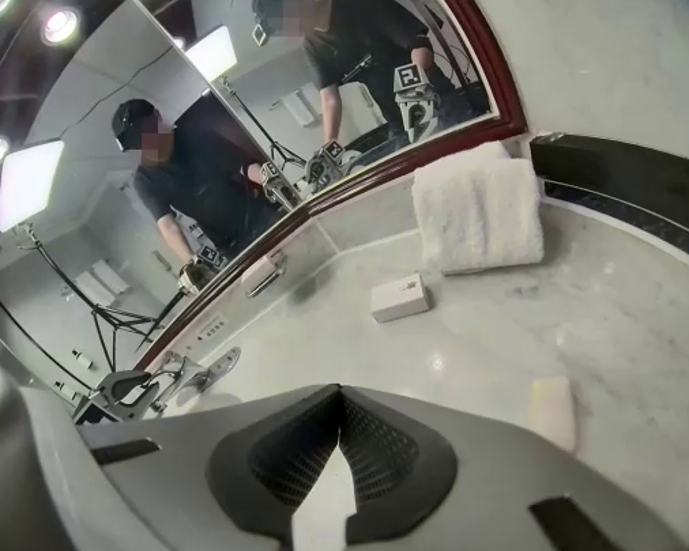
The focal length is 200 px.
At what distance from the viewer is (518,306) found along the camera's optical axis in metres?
0.165

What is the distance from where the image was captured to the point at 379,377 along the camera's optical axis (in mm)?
202

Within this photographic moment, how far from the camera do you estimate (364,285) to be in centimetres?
33.0

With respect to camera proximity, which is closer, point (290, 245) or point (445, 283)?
point (445, 283)

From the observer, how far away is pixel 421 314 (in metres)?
0.229

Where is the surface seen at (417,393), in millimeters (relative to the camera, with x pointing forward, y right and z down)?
(169, 68, 109)

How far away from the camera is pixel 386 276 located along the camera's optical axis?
12.32 inches

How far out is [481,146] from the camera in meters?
0.206

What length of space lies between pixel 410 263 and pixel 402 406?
0.247 m

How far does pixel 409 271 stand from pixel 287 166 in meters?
1.447

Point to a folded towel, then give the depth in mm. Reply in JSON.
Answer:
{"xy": [481, 212], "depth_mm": 185}

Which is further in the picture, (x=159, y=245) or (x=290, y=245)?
(x=159, y=245)

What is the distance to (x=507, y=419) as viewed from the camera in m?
0.111

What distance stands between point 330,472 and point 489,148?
387 millimetres

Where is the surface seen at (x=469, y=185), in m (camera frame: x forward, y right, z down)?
(0.186, 0.128, -0.093)

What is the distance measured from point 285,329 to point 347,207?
9.94 inches

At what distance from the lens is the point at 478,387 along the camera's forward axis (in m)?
0.141

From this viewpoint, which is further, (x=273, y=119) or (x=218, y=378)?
(x=273, y=119)
